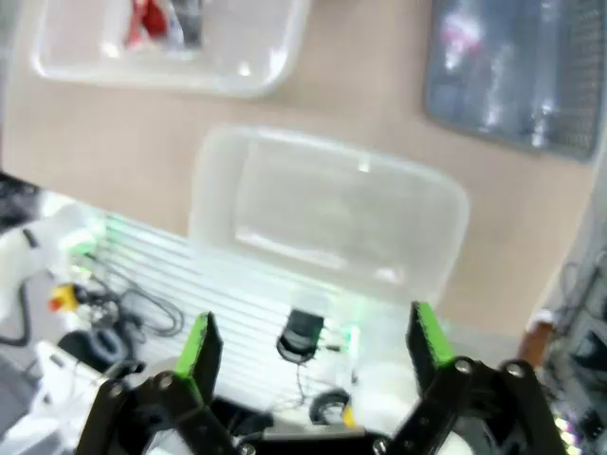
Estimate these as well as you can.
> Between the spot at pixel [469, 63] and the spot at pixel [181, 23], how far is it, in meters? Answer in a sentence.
The direct distance between the spot at pixel [181, 23] and the spot at pixel [469, 63] works out to 0.435 m.
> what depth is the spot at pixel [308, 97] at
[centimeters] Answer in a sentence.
The distance between the lens and the spot at pixel [308, 97] is 45.5 cm.
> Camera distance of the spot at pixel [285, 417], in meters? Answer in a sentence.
The range from the camera to the spot at pixel [285, 417] is 0.812 m.
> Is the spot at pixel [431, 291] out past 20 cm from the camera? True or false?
true
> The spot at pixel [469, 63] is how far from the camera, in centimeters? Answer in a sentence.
The depth of the spot at pixel [469, 63] is 39.6 cm.
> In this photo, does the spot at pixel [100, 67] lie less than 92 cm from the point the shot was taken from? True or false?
true
